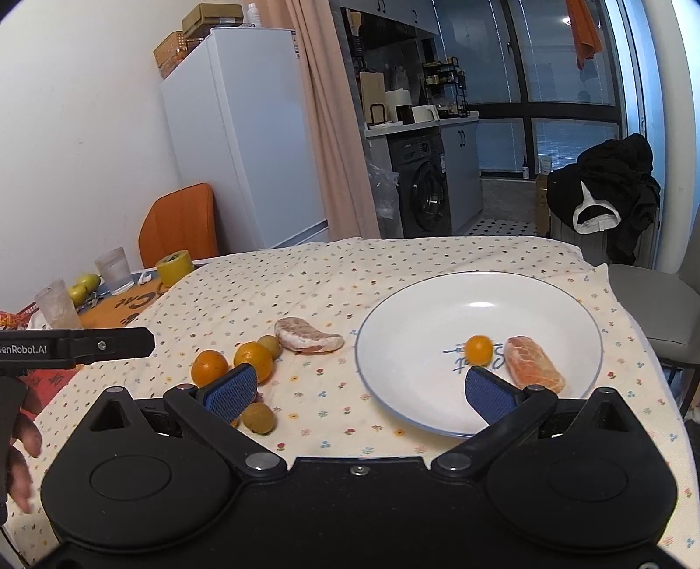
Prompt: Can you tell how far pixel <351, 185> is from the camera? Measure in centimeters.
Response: 133.2 centimeters.

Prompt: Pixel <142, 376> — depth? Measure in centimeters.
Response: 33.1 centimeters.

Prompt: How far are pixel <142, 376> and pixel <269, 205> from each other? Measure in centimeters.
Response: 87.7 centimeters.

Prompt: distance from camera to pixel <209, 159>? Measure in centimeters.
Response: 107.6 centimeters.

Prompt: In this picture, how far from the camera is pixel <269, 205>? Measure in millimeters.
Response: 1106 millimeters.

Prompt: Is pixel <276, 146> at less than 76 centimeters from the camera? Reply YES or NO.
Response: NO.

